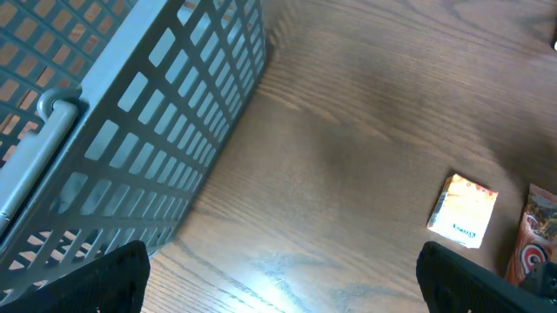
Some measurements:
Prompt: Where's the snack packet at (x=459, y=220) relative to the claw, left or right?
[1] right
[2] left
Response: 1

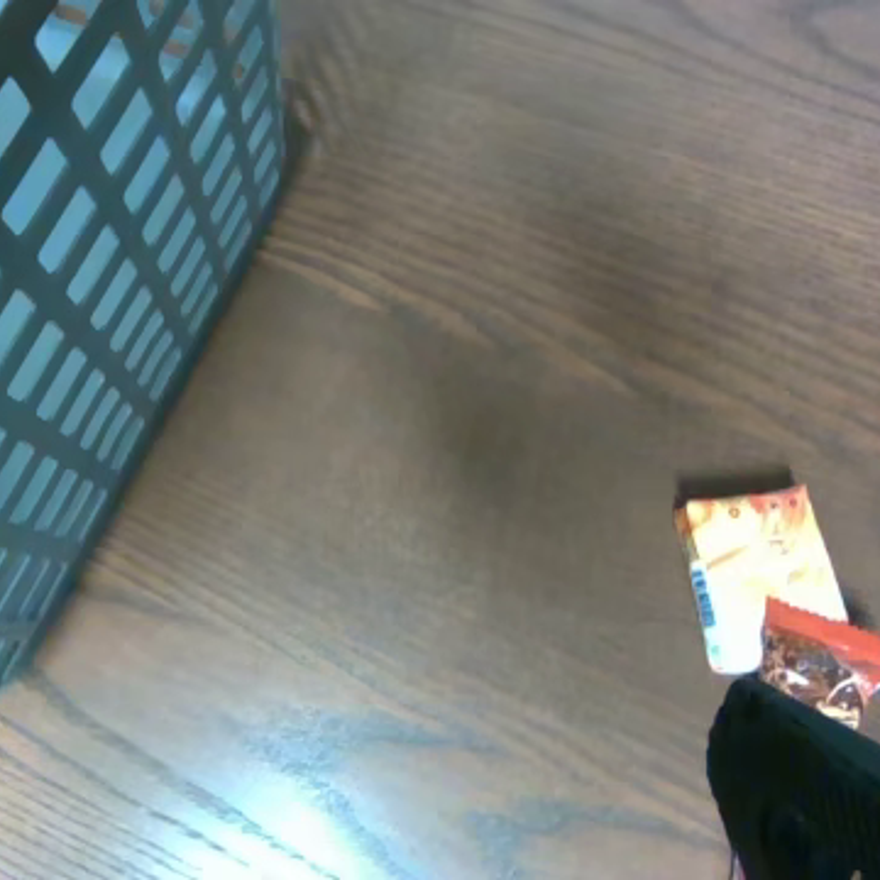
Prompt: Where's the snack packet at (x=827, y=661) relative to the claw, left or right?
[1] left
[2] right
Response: 2

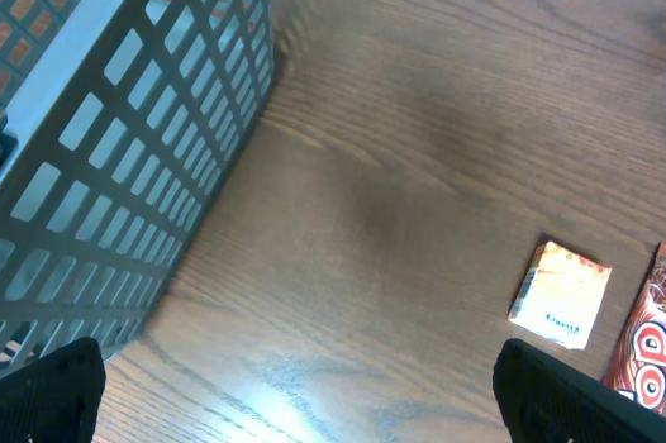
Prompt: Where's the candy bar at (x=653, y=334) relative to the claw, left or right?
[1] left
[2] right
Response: 2

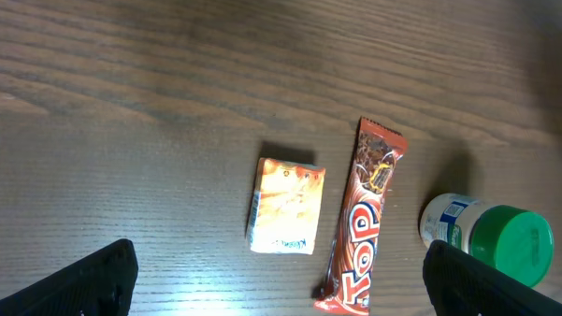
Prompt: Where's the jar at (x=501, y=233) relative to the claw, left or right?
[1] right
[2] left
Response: 1

